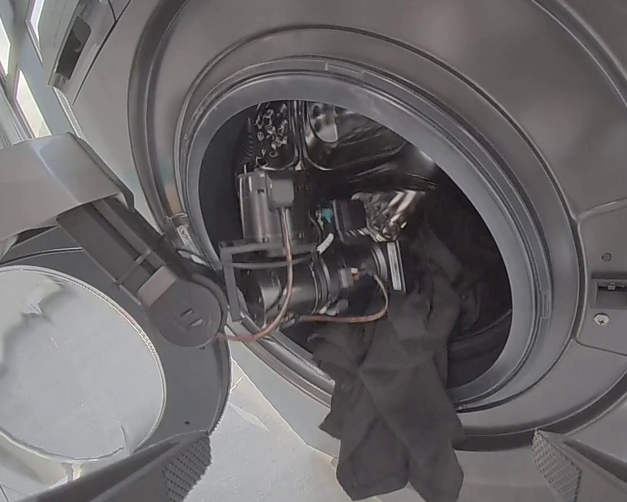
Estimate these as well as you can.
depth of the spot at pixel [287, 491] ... 58.1 cm.
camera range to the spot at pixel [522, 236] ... 15.0 cm.
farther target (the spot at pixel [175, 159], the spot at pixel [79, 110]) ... The spot at pixel [79, 110].
